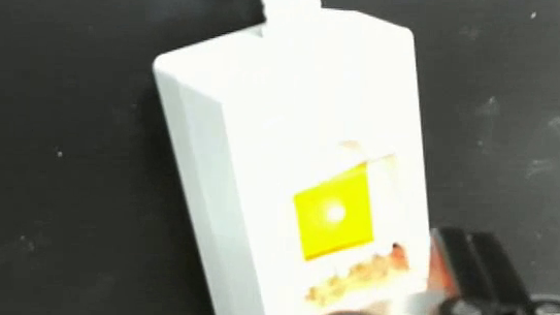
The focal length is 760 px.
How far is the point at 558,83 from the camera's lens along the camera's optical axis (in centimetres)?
22.9

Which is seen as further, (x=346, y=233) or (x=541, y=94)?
(x=541, y=94)

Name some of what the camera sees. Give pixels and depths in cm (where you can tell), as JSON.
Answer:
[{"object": "bright yellow square", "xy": [336, 213], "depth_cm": 17.2}, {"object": "extension cord", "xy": [317, 96]}]

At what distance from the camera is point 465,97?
22.2 cm

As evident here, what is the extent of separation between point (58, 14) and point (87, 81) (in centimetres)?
1.7

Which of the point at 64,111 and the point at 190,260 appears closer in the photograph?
the point at 64,111

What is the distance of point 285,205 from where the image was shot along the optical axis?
167 mm

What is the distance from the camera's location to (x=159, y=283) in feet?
0.717

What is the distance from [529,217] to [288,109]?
12.0cm

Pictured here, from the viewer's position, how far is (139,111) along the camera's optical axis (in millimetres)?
199

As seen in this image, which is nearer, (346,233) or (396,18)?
(346,233)

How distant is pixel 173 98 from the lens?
0.182 metres

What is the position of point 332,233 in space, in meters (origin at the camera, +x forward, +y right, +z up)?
(0.173, 0.012, -0.018)

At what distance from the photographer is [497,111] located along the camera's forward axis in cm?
22.7

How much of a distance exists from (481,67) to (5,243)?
0.461 ft

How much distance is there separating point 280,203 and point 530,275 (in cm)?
12.7

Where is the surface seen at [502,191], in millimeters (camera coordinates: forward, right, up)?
(238, 72, -11)

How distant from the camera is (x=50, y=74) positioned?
0.190m
